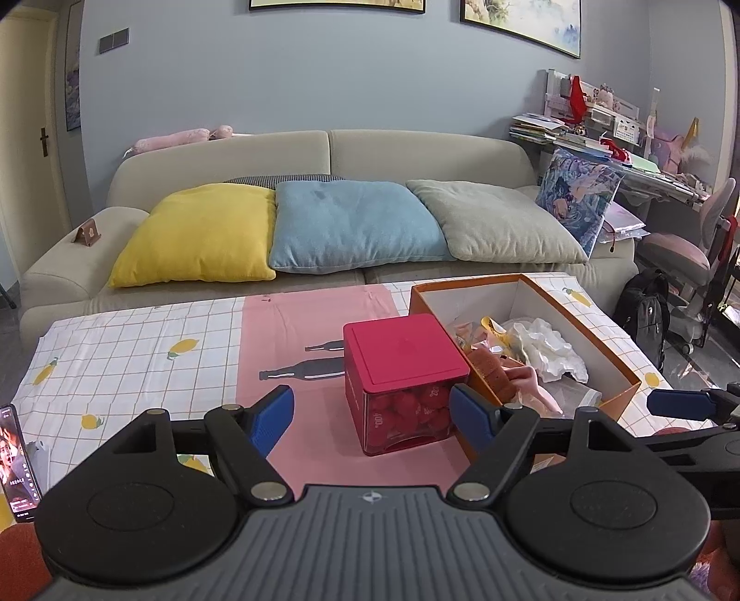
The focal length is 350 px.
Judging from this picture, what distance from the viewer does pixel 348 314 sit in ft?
2.114

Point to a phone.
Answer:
[14, 457]

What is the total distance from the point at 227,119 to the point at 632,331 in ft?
5.836

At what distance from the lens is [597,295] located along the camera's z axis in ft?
3.181

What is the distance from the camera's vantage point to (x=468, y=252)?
0.783 m

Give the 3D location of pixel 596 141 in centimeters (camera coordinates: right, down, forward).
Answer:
(94.8, -71.2, 110.9)

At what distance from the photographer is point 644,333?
2.853ft

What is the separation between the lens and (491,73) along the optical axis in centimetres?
136.6

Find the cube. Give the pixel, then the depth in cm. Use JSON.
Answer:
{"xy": [402, 351], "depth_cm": 38.3}

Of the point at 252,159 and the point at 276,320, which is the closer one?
the point at 276,320

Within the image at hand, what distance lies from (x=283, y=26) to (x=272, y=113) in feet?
1.397

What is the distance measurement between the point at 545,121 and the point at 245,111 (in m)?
1.417

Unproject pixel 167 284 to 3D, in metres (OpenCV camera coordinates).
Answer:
(-0.492, -0.061, 0.720)

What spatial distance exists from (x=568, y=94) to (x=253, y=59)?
1598 mm

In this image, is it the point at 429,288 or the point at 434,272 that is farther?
the point at 434,272

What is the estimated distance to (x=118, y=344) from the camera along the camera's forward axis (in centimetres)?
53.0

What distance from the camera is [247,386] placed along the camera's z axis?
481mm

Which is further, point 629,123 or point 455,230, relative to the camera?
point 629,123

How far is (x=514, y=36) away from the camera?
4.118 ft
